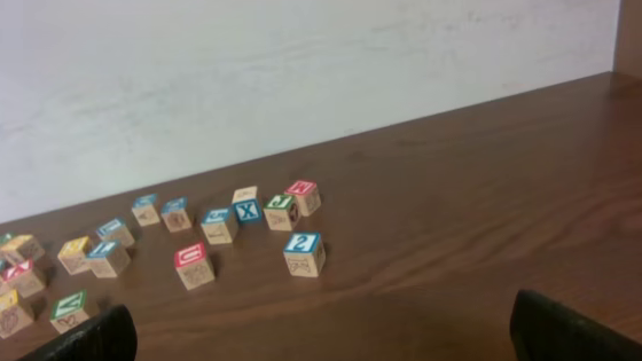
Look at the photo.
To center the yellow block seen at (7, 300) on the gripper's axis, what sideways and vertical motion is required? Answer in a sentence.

The alignment correction needed for the yellow block seen at (7, 300) in the gripper frame is 314 millimetres left and 183 millimetres down.

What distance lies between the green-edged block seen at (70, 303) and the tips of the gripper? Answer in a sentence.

The green-edged block seen at (70, 303) is located 354 millimetres from the end effector's fingertips.

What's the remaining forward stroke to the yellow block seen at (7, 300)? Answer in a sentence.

The yellow block seen at (7, 300) lies ahead of the gripper tips, along the gripper axis, by 224 millimetres.

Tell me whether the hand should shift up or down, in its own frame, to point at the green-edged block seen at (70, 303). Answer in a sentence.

To aim directly at the green-edged block seen at (70, 303), the end effector must shift, in its own frame, down.

